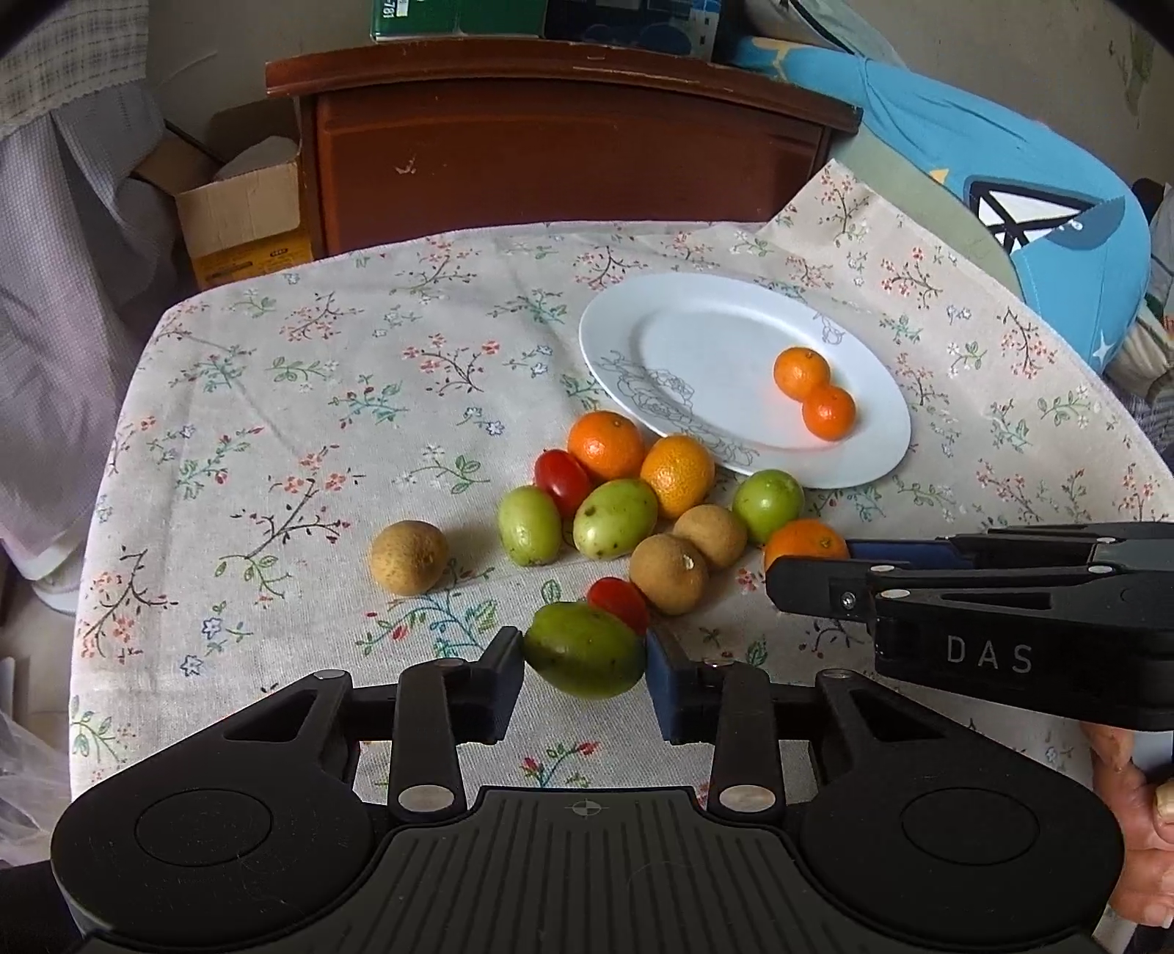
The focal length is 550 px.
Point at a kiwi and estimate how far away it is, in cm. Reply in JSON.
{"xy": [409, 551], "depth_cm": 18.0}
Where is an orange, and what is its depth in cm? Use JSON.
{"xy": [679, 468], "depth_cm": 21.8}
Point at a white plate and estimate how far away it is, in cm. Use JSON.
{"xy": [682, 349], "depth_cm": 31.6}
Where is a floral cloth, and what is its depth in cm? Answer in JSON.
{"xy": [307, 409], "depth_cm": 25.2}
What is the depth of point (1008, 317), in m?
0.306
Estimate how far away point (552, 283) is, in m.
0.355
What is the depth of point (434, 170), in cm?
33.0
